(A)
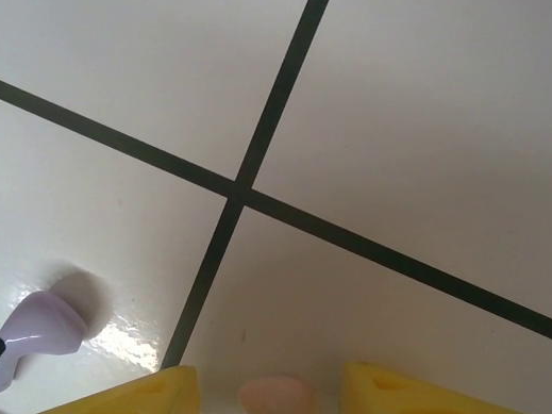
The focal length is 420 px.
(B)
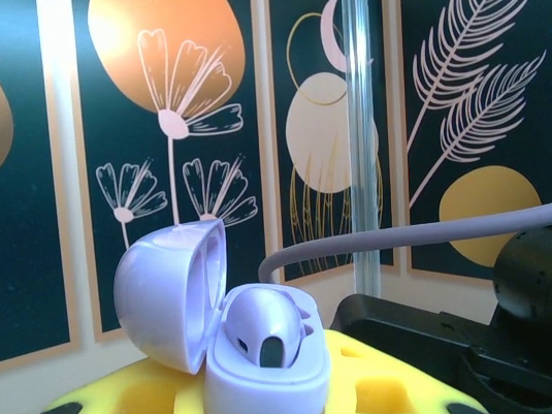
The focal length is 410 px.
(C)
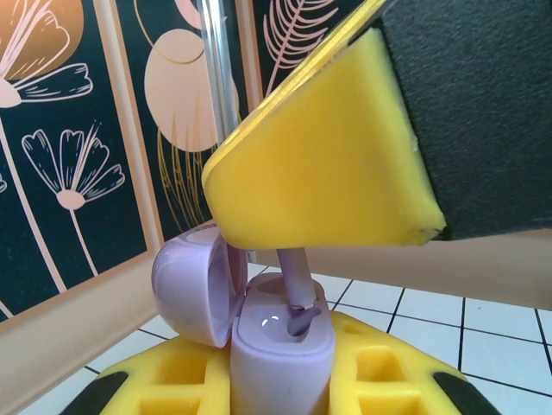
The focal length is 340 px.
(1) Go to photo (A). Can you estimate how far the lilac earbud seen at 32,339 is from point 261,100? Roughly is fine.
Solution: 7 cm
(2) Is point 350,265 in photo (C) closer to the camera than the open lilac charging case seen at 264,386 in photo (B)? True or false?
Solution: false
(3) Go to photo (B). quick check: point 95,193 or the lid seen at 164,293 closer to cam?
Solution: the lid seen at 164,293
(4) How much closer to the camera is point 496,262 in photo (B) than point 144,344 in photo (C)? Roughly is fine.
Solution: 35 cm
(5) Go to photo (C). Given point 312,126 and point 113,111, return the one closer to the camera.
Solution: point 312,126
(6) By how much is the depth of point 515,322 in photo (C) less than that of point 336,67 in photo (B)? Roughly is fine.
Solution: 36 cm
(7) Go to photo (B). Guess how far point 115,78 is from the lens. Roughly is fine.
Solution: 57 cm
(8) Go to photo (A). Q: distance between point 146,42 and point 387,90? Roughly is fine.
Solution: 5 cm
